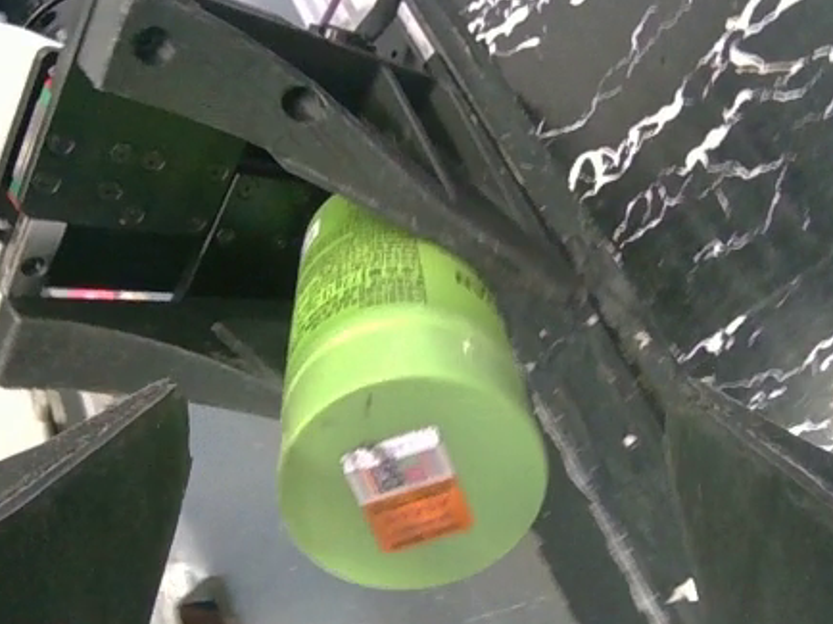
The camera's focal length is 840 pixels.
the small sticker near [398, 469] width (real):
1.8 cm
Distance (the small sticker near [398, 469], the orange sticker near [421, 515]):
1.2 cm
